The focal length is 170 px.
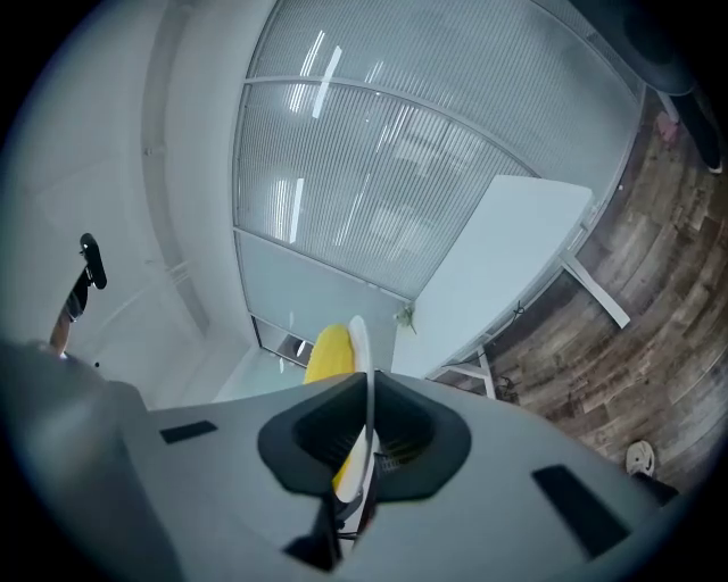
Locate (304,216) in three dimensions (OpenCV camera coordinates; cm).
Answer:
(-40.1, -48.0, 105.9)

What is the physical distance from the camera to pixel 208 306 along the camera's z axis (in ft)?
7.068

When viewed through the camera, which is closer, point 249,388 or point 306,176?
point 306,176

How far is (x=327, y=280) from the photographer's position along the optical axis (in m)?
1.315

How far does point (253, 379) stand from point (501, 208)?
3292 millimetres

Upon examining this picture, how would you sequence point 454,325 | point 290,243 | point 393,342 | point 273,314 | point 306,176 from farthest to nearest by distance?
point 273,314 > point 393,342 > point 290,243 > point 306,176 > point 454,325

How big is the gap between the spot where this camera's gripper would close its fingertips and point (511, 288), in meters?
0.528

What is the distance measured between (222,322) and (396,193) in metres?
3.092

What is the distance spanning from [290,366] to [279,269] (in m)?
1.850

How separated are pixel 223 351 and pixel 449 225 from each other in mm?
3532

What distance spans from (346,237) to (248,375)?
103.42 inches

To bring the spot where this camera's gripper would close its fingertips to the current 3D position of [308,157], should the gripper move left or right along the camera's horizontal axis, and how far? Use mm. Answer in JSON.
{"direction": "left", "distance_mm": 318}

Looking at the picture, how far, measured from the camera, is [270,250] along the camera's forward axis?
1277mm

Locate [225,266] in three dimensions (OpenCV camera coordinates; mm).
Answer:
(-1479, -235, 1533)

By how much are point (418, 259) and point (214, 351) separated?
11.127 ft

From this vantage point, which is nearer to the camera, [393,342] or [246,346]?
[393,342]

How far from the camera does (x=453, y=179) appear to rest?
752 mm

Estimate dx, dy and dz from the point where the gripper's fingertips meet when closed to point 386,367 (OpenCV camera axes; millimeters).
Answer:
(254, 860, 1758)

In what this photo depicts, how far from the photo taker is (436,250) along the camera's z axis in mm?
1005

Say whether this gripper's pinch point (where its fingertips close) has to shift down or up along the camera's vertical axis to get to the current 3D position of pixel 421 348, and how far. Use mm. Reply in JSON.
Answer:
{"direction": "down", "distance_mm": 250}

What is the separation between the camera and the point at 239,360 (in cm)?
235.2

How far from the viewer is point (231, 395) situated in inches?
76.78

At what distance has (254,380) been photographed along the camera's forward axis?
2187mm

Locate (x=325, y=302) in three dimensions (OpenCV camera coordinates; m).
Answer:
(-0.336, 0.125, 1.465)

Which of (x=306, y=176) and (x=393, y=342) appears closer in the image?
(x=306, y=176)

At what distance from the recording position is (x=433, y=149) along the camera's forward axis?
689 mm

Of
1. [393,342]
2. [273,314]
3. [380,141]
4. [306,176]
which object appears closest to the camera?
[380,141]
